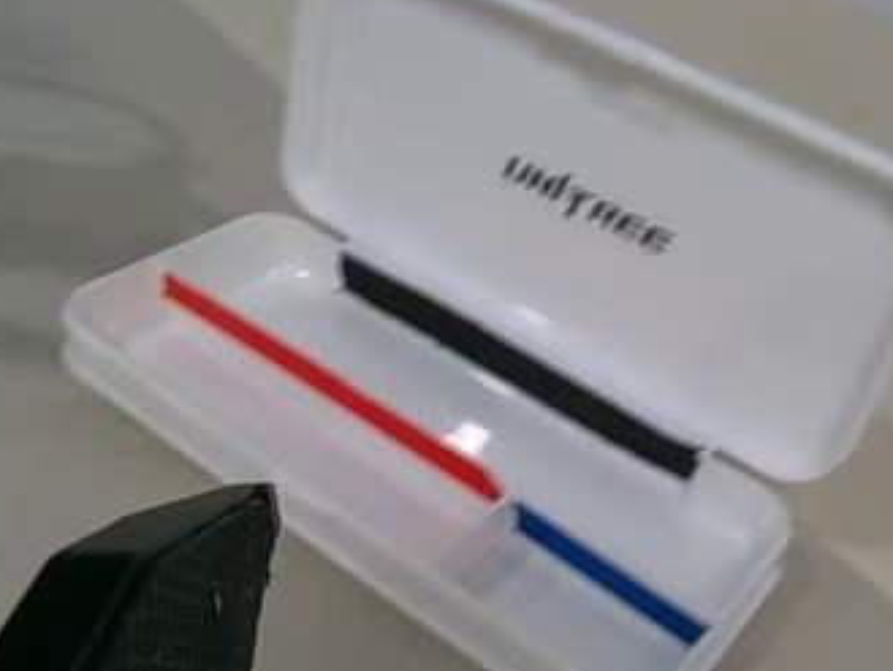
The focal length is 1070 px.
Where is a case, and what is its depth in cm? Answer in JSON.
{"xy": [584, 294], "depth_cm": 30.8}
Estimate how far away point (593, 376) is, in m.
0.310
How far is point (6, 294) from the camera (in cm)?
32.9
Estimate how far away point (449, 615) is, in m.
0.256
